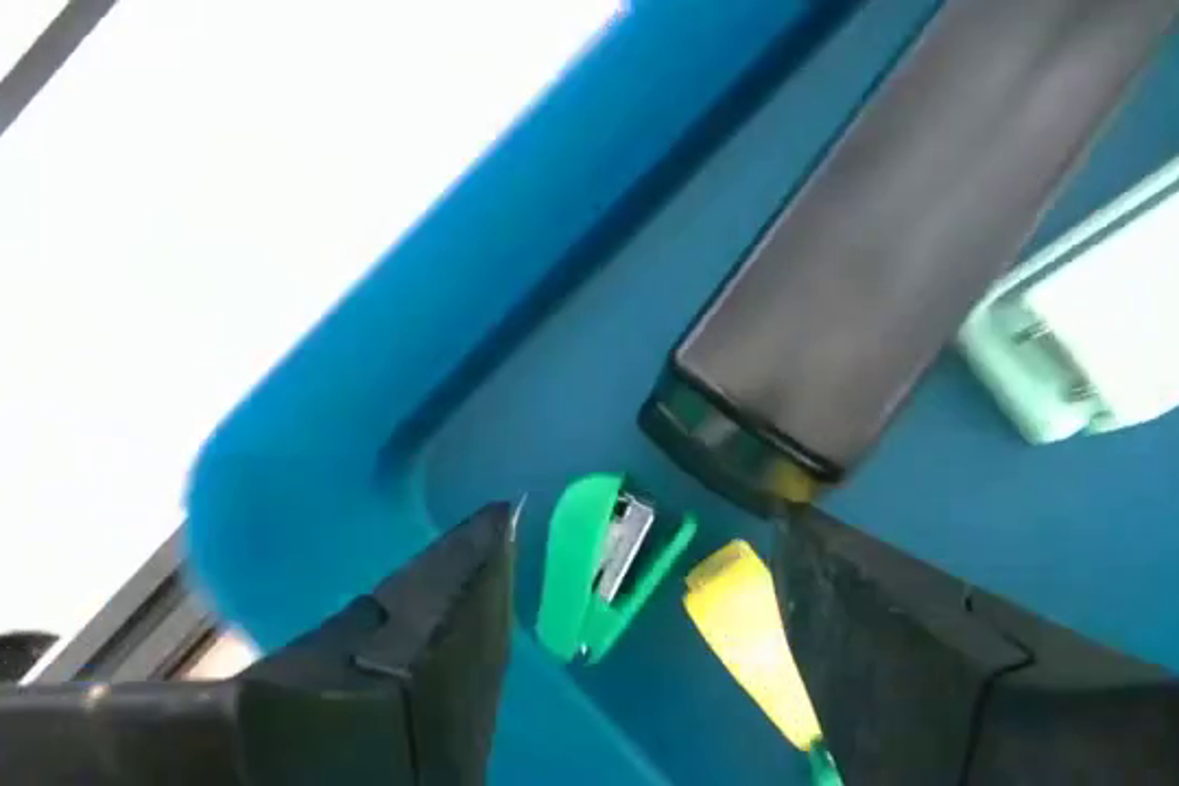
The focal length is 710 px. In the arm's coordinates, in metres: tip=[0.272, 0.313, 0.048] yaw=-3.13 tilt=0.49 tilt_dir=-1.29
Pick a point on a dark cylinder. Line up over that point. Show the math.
Dark cylinder: at (894, 260)
Going straight down, the gripper lands at: (644, 517)
Offset right in the image ≈ 0.034 m
Offset up in the image ≈ 0.034 m
Image right, in the arm's axes = (cos(yaw), sin(yaw)) = (cos(-3.13), sin(-3.13)) = (-1.000, -0.012)
Image up, in the arm's axes = (-sin(yaw), cos(yaw)) = (0.012, -1.000)
Move = offset right × image right + offset up × image up = 0.034 × (-1.000, -0.012) + 0.034 × (0.012, -1.000) = (-0.034, -0.034) m
Goal = tip + move = (0.272, 0.313) + (-0.034, -0.034) = (0.238, 0.279) m
Distance to move = √((-0.034)² + (-0.034)²) = 0.048 m
Already lined up (within 0.02 m)? 0.048 ≥ 0.02, so no
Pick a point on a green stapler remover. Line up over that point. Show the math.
Green stapler remover: at (599, 573)
Going straight down, the gripper lands at: (644, 517)
Offset right in the image ≈ -0.008 m
Offset up in the image ≈ -0.011 m
Image right, in the arm's axes = (cos(yaw), sin(yaw)) = (cos(-3.13), sin(-3.13)) = (-1.000, -0.012)
Image up, in the arm's axes = (-sin(yaw), cos(yaw)) = (0.012, -1.000)
Move = offset right × image right + offset up × image up = -0.008 × (-1.000, -0.012) + (-0.011) × (0.012, -1.000) = (0.008, 0.011) m
Goal = tip + move = (0.272, 0.313) + (0.008, 0.011) = (0.280, 0.324) m
Distance to move = √(0.008² + 0.011²) = 0.014 m
Already lined up (within 0.02 m)? 0.014 < 0.02, so yes
